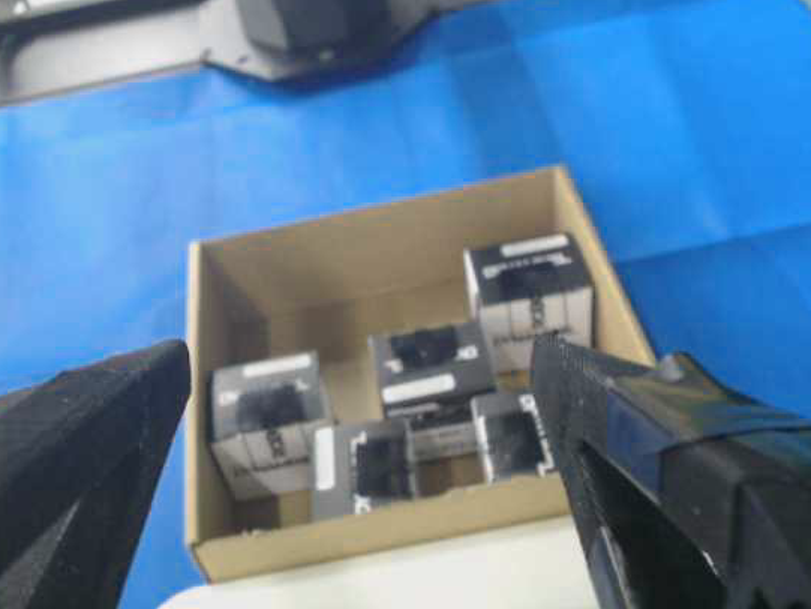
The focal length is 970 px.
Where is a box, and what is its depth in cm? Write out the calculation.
Position in the image: (430, 371)
Edge pixels: (427, 330), (446, 456)
Span in the image = √((446 − 427)² + (456 − 330)²) = 127 px
Physical span ≈ 6.5 cm
Depth = focal length × physical span ÷ span in the image = 970 × 6.5 ÷ 127 = 49.6 cm
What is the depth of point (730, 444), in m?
0.097
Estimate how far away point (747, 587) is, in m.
0.091
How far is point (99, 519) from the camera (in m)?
0.127
